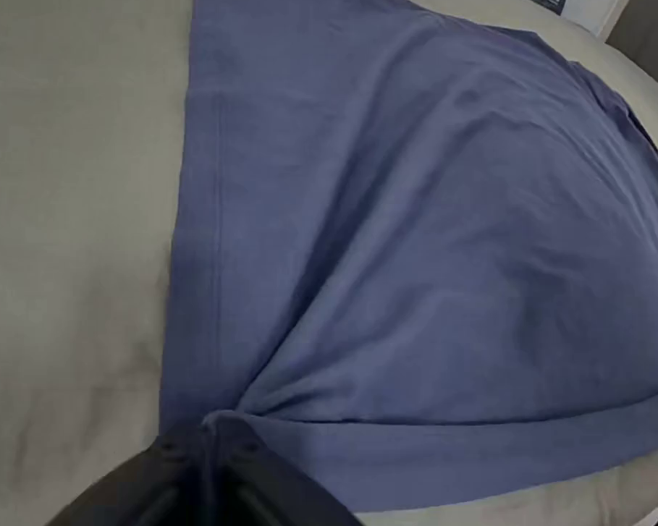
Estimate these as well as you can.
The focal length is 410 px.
Determine whether the surface at x=145, y=30 is positioned at a distance of less than 20 centimeters from the camera.
1. No
2. Yes
1
in the picture how much farther away the surface at x=218, y=137 is than the surface at x=144, y=193
1. 3.5 centimeters
2. 1.8 centimeters
1
Can you tell how far the surface at x=289, y=508 is from the camera?
1. 4.3 centimeters
2. 2.7 centimeters
3. 7.0 centimeters
4. 1.7 centimeters
3
Determine the distance from the surface at x=218, y=137 to the surface at x=145, y=30.
1. 22.5 centimeters
2. 4.1 centimeters
3. 12.8 centimeters
4. 7.3 centimeters
3
